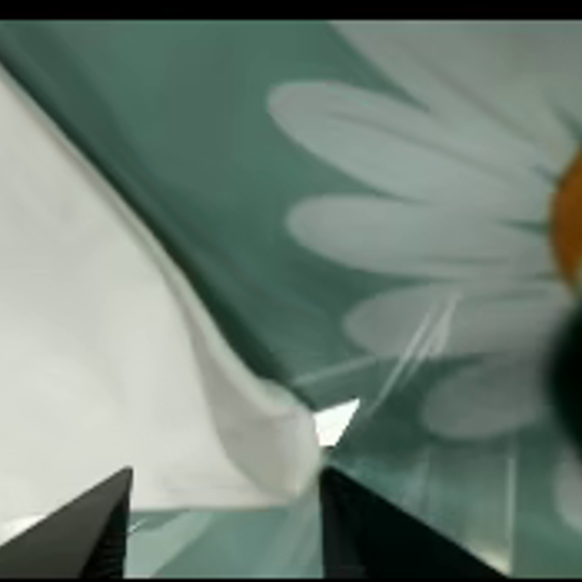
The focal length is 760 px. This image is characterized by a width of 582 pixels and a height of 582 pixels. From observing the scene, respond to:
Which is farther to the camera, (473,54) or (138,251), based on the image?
(138,251)

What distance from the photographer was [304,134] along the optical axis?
0.457 feet

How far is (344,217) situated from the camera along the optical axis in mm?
147

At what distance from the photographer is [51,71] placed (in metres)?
0.154

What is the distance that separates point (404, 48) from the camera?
12.2 centimetres

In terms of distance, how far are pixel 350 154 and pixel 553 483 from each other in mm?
85

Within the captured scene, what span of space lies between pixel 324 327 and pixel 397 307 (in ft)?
0.062

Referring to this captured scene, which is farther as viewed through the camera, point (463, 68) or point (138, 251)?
point (138, 251)

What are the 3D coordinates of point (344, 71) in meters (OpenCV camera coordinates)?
(0.009, -0.036, 0.129)

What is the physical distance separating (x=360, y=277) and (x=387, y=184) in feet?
0.075

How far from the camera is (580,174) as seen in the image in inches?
4.81

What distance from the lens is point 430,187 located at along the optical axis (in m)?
0.135

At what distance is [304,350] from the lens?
0.173 m

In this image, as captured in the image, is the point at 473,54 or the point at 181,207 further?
the point at 181,207

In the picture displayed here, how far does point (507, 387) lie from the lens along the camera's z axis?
0.156m

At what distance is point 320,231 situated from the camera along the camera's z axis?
15.1 cm

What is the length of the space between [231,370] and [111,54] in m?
0.076

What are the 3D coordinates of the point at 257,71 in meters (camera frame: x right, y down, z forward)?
(-0.006, -0.038, 0.135)

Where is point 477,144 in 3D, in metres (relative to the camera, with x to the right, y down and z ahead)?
(0.029, -0.023, 0.127)

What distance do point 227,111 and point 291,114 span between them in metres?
0.013
